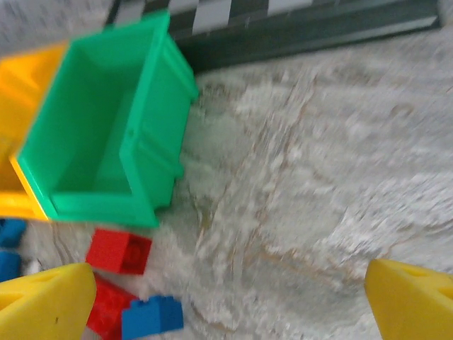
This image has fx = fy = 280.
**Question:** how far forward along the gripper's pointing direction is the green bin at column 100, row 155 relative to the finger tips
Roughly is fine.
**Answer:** 21 cm

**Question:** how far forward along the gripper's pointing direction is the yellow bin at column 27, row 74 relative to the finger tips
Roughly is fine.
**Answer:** 29 cm

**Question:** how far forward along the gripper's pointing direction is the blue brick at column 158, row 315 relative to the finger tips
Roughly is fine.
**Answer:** 6 cm

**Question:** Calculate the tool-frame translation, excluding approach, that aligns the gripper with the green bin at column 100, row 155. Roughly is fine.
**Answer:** Left: 14 cm, then down: 4 cm

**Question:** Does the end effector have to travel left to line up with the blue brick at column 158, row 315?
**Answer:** Yes

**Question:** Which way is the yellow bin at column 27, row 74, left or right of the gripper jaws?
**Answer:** Left

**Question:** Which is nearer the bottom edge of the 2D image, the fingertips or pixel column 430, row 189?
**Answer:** The fingertips

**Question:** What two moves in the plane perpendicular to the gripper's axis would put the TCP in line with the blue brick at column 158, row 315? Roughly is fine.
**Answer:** Left: 5 cm, then down: 10 cm

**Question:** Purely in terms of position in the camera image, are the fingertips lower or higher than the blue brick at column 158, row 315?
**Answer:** Higher

